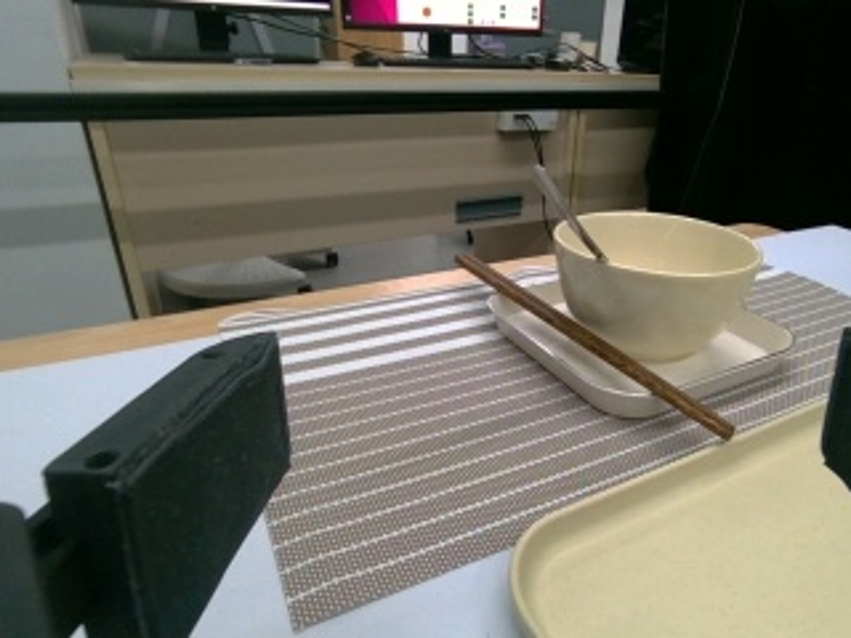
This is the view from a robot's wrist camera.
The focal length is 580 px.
The real-world width of the bowl at pixel x=658, y=299 is close to 0.101 m.
The distance between the lens and the bowl at pixel x=658, y=299 is 0.298 m.
